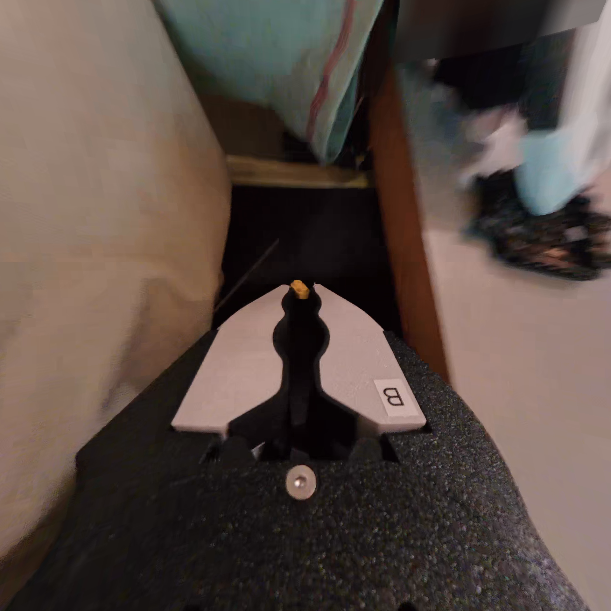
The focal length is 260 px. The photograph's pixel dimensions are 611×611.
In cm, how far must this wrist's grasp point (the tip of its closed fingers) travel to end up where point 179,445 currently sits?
9.8

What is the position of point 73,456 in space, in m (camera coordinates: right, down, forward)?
(-0.073, 0.047, 0.080)

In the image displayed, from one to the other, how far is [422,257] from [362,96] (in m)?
0.126

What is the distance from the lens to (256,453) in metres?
0.144

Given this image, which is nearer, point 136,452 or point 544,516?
point 136,452

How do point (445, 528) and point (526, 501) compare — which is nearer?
point (445, 528)

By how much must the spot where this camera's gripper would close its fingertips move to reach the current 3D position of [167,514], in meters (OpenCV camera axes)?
(-0.023, 0.046, -0.099)

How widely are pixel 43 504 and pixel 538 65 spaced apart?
20.4cm

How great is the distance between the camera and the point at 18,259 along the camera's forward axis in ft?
0.226

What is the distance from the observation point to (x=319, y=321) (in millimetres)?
100

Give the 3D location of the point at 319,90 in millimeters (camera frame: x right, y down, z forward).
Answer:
(8, -123, 146)

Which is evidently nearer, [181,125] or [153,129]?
[153,129]

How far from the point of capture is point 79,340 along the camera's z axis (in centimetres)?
8.2

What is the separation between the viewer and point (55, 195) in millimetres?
77

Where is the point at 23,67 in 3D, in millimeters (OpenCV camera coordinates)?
(-79, -67, 72)

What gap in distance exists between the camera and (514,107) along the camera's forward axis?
107 millimetres

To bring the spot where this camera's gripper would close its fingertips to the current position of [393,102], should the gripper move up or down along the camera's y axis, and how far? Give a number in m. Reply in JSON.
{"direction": "up", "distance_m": 0.103}

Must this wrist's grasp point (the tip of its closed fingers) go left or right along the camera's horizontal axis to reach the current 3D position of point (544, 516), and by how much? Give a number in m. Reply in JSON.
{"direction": "right", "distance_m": 0.106}

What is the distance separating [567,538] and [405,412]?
12.3cm

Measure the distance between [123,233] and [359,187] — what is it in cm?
20.8

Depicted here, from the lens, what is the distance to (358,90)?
0.168 m

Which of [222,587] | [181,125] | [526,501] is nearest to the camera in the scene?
[222,587]

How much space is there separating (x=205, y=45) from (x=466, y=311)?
0.205m

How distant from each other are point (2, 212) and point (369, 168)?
0.269 metres

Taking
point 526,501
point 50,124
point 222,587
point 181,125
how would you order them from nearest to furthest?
point 222,587 → point 50,124 → point 526,501 → point 181,125

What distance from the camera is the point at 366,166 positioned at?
26.1 centimetres

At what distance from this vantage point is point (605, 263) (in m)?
0.138
